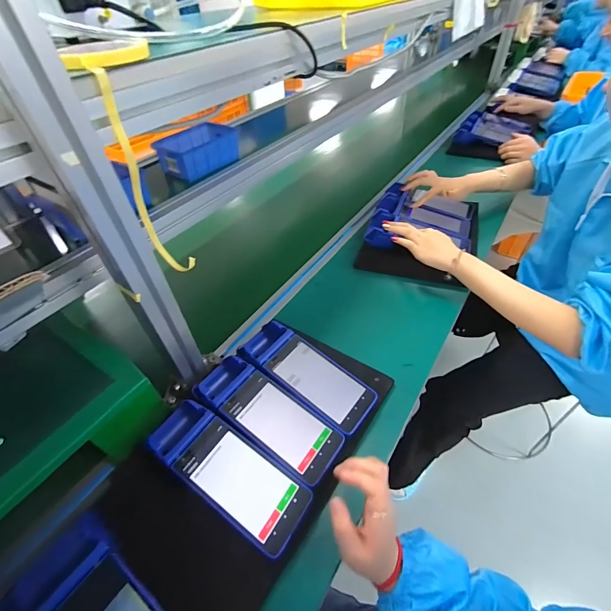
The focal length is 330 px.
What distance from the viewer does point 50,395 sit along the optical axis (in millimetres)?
562

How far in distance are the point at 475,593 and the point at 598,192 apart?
70.7 centimetres

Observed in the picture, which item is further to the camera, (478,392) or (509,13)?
(509,13)

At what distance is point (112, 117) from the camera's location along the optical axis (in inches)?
12.36

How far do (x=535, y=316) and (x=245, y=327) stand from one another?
50.6 cm

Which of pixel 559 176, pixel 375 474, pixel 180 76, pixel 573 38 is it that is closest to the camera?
pixel 375 474

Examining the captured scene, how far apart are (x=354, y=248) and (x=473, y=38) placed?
136.3 cm

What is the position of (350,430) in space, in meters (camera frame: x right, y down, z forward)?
(0.061, 0.170, 0.444)

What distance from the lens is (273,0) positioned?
65.1cm

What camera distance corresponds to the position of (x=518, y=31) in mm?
1841

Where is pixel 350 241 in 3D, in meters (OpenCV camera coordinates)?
(0.111, -0.158, 0.802)

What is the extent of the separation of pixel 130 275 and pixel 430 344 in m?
0.470

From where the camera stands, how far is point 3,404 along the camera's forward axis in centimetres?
50.9

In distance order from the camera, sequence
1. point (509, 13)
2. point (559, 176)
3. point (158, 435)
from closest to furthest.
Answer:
point (158, 435)
point (559, 176)
point (509, 13)

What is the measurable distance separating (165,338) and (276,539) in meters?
0.271

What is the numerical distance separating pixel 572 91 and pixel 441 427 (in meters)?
1.462

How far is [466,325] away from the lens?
1.069 metres

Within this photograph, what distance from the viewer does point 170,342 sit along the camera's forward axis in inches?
17.31

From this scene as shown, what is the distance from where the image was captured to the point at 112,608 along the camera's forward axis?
0.308 metres

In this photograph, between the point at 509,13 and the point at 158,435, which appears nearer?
the point at 158,435

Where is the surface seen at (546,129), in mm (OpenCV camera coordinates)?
(870, -638, 1184)

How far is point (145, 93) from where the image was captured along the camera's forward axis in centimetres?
34.4

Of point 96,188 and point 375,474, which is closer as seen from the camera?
point 96,188
